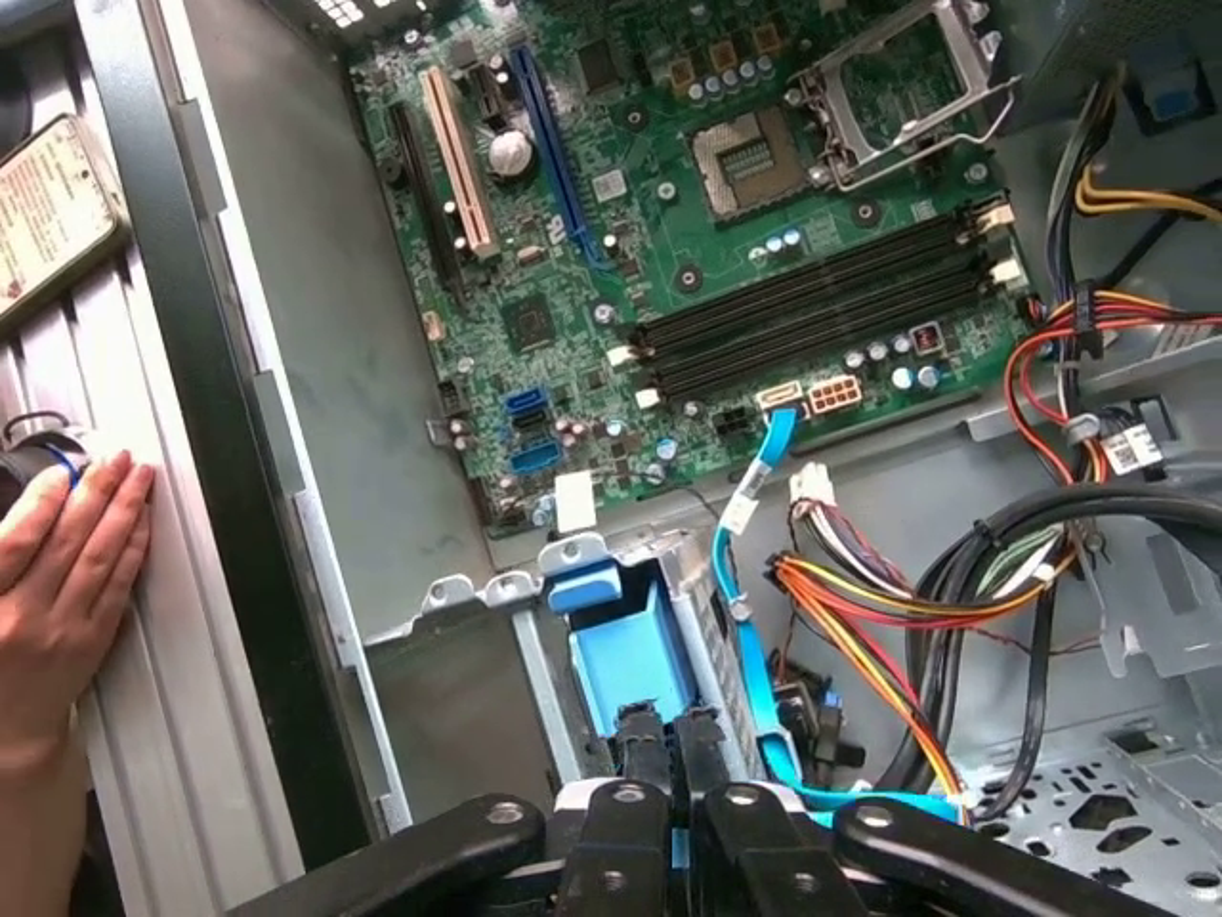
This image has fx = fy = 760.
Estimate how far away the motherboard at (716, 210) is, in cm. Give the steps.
True size ≈ 24.8 cm
Opposite edges: (414, 285), (985, 144)
Size in pixels = √((985 - 414)² + (285 - 144)²) = 588 px
Distance from the camera = focal length × true size / size in pixels = 760 × 24.8 / 588 = 32.1 cm
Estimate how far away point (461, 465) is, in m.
0.346
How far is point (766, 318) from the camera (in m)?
0.308
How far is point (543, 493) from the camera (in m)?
0.332
